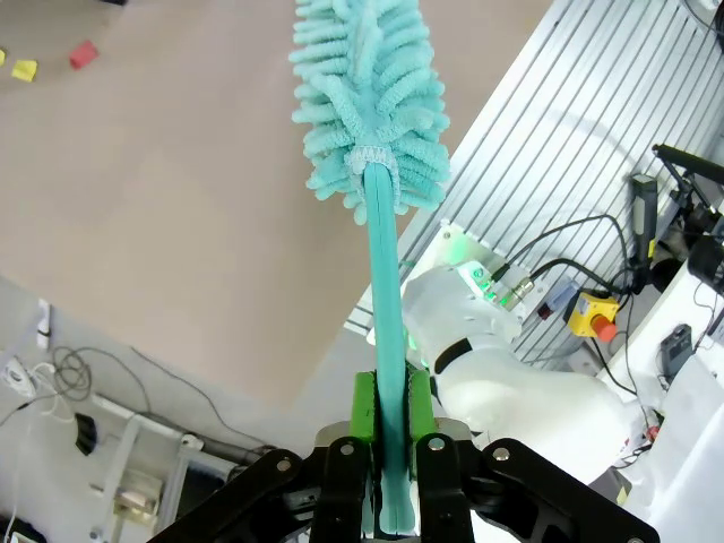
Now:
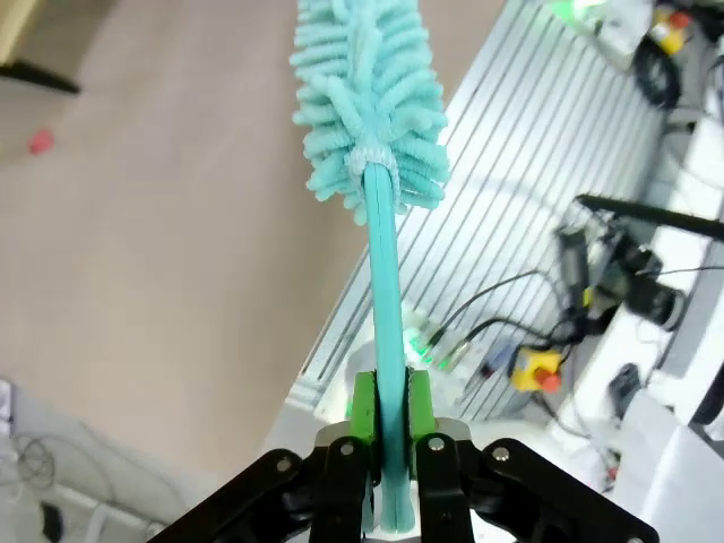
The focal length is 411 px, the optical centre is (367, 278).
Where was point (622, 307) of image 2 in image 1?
[685, 266]
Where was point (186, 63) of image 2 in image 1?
out of view
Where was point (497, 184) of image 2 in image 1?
[573, 122]
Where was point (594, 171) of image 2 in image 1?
[672, 120]
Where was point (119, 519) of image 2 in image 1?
[153, 429]
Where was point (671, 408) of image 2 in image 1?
[715, 376]
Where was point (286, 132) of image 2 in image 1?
hidden
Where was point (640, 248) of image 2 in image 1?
[711, 208]
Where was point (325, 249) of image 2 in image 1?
hidden
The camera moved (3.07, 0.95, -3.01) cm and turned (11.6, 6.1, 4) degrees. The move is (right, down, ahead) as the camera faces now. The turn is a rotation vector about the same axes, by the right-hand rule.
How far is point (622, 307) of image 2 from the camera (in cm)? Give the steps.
Match in image 1: (685, 266)
Lens distortion: too large to triangulate
Estimated depth: about 66.1 cm
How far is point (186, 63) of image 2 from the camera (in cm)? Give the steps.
Match in image 1: out of view, so can't triangulate
Estimated depth: about 37.7 cm
